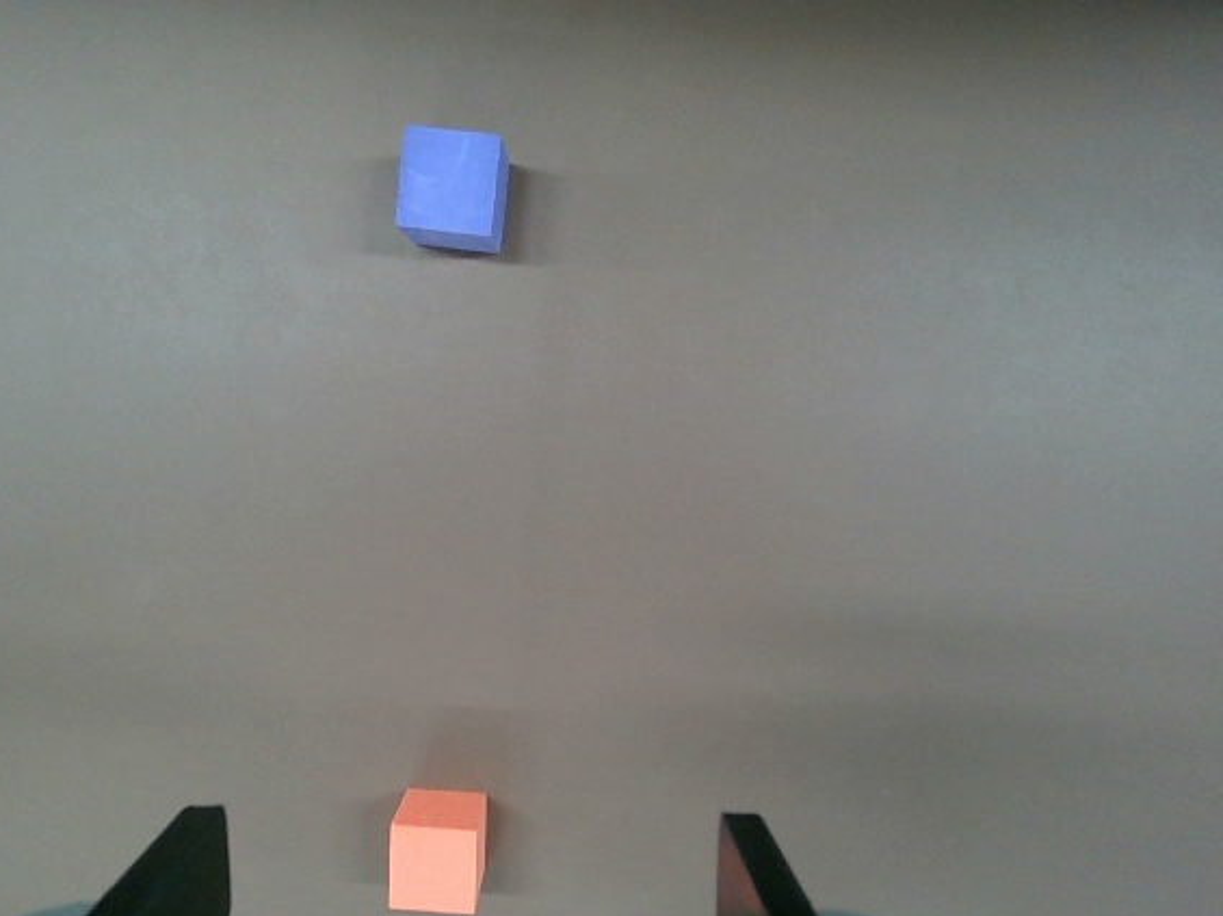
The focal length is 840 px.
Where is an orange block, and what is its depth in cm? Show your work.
Location: (440, 823)
Endpoints: (433, 910), (441, 791)
Apparent span = √((441 − 433)² + (910 − 791)²) = 119 px
Real span ≈ 8.0 cm
Distance = focal length × real span / apparent span = 840 × 8.0 / 119 = 56.5 cm
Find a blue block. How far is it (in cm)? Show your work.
Location: (455, 172)
Endpoints: (398, 183), (504, 194)
Apparent span = √((504 − 398)² + (194 − 183)²) = 107 px
Real span ≈ 6.4 cm
Distance = focal length × real span / apparent span = 840 × 6.4 / 107 = 50.2 cm
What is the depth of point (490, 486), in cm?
59.0
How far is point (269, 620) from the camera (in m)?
0.612
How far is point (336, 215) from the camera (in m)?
0.568
